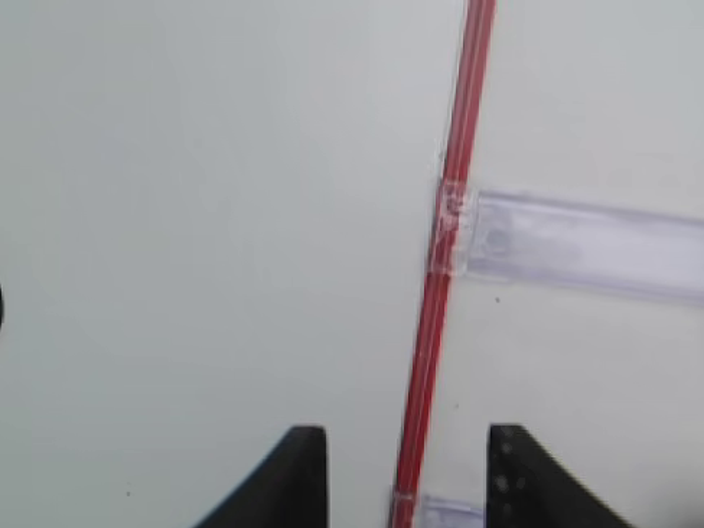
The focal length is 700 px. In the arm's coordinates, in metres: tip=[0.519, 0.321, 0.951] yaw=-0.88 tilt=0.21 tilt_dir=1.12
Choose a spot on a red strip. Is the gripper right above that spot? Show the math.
Red strip: pixel (432, 361)
Where the gripper would land: (438, 300)
Gap right in the picture ≈ -0.002 m
Gap up in the picture ≈ -0.027 m
Picture right, in the arm's axes = (cos(yaw), sin(yaw)) = (cos(-0.88), sin(-0.88)) = (0.637, -0.771)
Picture up, in the arm's axes = (-sin(yaw), cos(yaw)) = (0.771, 0.637)
Move = gap right × picture right + gap up × picture up = -0.002 × (0.637, -0.771) + (-0.027) × (0.771, 0.637) = (-0.022, -0.016) m
Target = tip + move = (0.519, 0.321) + (-0.022, -0.016) = (0.497, 0.305) m
Distance to move = √((-0.022)² + (-0.016)²) = 0.027 m
Lined up (within 0.02 m)? 0.027 ≥ 0.02, so no
